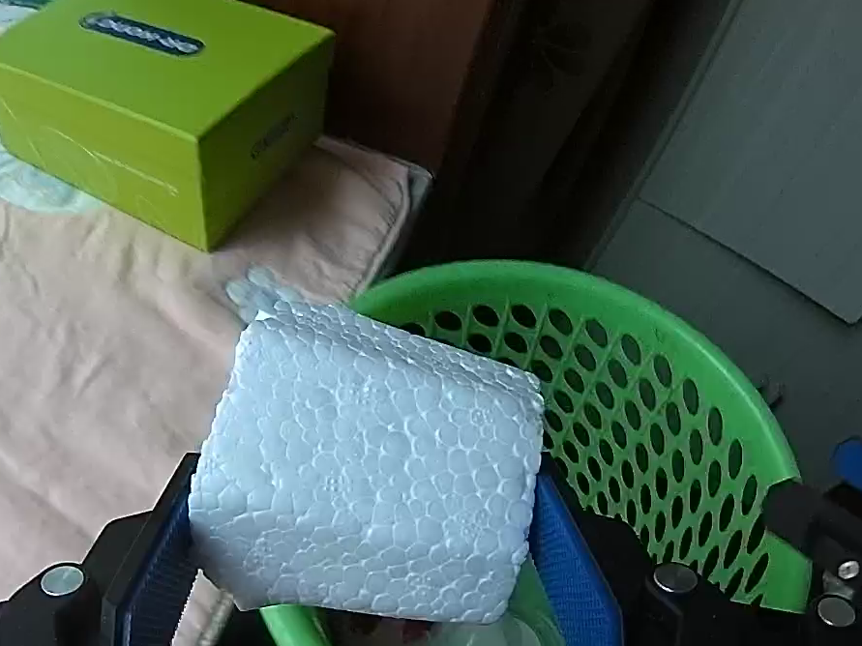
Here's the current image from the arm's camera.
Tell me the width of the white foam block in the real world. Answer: ~6 cm.
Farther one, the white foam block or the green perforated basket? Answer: The green perforated basket.
